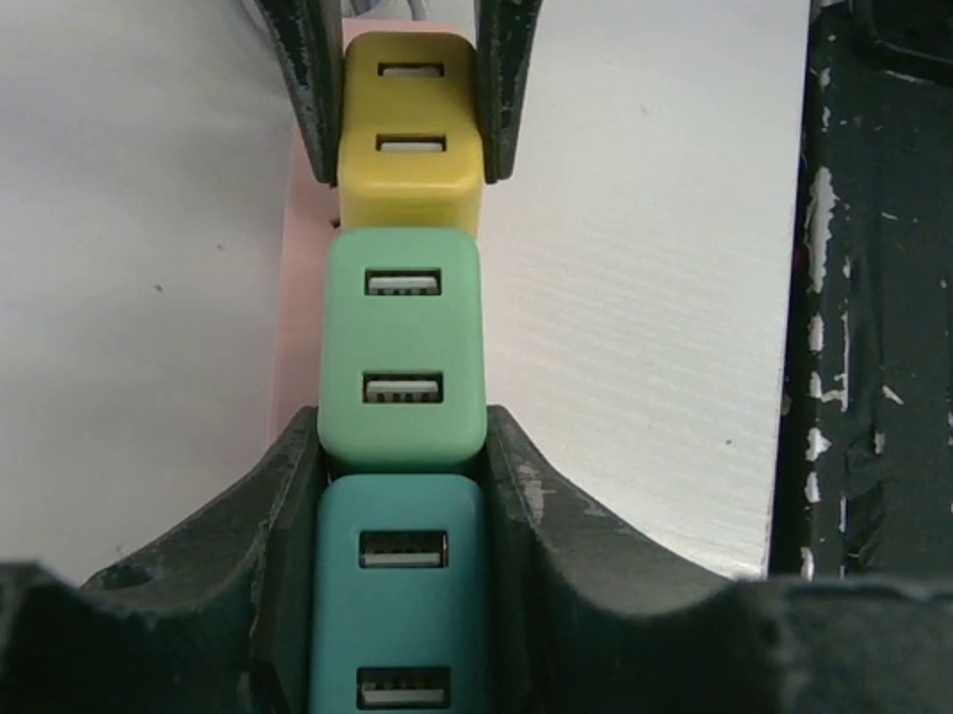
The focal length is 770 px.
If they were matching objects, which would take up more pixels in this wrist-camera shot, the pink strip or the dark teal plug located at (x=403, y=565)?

the dark teal plug

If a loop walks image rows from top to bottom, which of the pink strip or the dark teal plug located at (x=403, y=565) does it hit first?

the pink strip

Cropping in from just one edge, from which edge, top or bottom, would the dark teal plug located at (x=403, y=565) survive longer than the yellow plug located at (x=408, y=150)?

top

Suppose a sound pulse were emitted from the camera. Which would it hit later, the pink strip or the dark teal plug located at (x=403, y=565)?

the pink strip

